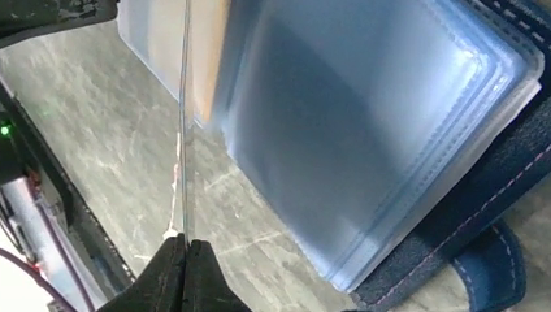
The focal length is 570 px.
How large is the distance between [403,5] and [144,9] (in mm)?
106

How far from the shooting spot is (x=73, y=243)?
1.778ft

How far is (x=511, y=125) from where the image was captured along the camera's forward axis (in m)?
0.11

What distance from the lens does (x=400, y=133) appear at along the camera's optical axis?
12.3 centimetres

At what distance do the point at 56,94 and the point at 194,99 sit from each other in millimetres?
226

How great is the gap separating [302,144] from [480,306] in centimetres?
5.9

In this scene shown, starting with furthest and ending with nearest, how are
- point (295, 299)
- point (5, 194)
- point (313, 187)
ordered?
point (5, 194)
point (295, 299)
point (313, 187)

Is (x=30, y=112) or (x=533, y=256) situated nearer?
(x=533, y=256)

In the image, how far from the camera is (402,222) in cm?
13.6

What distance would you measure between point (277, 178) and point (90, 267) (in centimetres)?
40.3

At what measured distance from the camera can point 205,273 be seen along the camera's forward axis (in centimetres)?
11.3

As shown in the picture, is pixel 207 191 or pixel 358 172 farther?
pixel 207 191

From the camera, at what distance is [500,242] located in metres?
0.13

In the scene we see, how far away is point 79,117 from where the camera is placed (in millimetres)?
358

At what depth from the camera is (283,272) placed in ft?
0.72

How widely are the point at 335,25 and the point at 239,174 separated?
0.10 metres

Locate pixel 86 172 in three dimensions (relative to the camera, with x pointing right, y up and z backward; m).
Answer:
(-0.141, -0.012, -0.407)

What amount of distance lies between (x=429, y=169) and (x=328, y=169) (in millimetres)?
34

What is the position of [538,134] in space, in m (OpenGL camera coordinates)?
(0.047, 0.004, -0.107)

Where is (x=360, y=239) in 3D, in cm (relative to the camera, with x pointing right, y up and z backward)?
(2.2, -2.2, -15.1)

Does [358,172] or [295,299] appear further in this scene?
[295,299]

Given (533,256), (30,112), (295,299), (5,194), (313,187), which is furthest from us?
(5,194)

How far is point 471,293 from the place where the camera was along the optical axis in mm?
136
